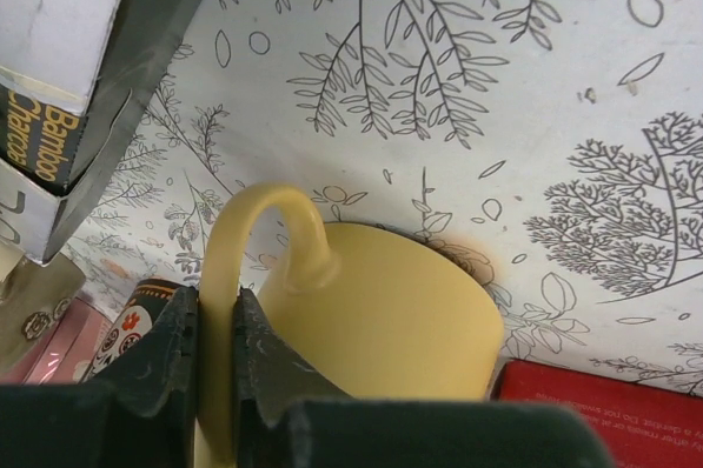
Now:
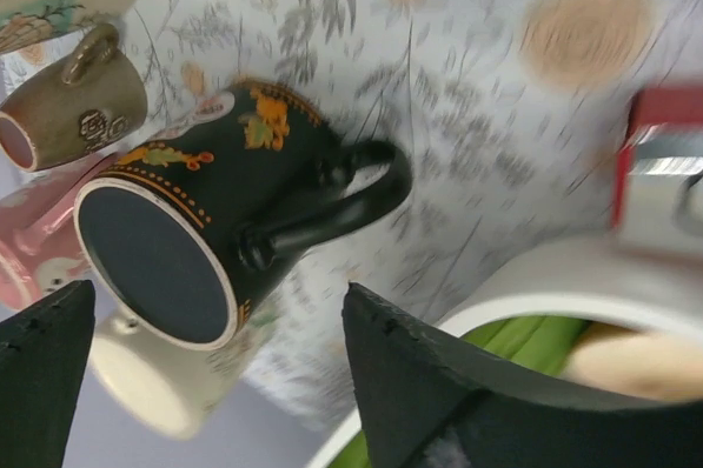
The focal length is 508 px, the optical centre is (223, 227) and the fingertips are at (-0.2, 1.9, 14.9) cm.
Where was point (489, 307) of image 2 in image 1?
out of view
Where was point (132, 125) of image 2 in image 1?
[73, 290]
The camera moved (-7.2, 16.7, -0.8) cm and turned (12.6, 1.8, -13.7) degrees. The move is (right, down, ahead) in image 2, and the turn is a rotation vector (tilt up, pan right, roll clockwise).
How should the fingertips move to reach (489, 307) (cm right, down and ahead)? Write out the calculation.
In image 1: out of view, so can't triangulate
Estimated depth ≈ 18.0 cm
Right of the camera = (x - centre x) × depth / focal length = (489 - 223) × 18.0 / 508 = 9.4 cm
Down from the camera = (y - centre y) × depth / focal length = (307 - 227) × 18.0 / 508 = 2.8 cm
From the fingertips = (right, down, depth) - fingertips = (9.4, 2.8, 18.0) - (-0.2, 1.9, 14.9) = (9.6, 0.9, 3.1) cm
Between the fingers? no
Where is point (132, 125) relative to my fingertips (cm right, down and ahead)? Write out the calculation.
In image 1: (73, 290)
Lens distortion: small
With the camera's turn undone = (73, 290) rotated by (-12.6, -1.8, 13.7) degrees = (23, 366)
Disparity in y = 366 - 125 = 241 px
Pixels from centre = 366 - 227 = 139 px
Depth = (focal length × move down - pixels from centre × move ahead) / disparity = (508 × 16.7 - 139 × (-0.8)) / 241 = (8483.6 - (-111.2)) / 241 = 8594.8 / 241 = 35.7 cm
Right of the camera = (x - centre x) × depth / focal length = (132 - 223) × 35.7 / 508 = -6.4 cm
Down from the camera = (y - centre y) × depth / focal length = (125 - 227) × 35.7 / 508 = -7.2 cm
From the fingertips = (right, down, depth) - fingertips = (-6.4, -7.2, 35.7) - (-0.2, 1.9, 14.9) = (-6.2, -9.1, 20.8) cm
Between the fingers? no
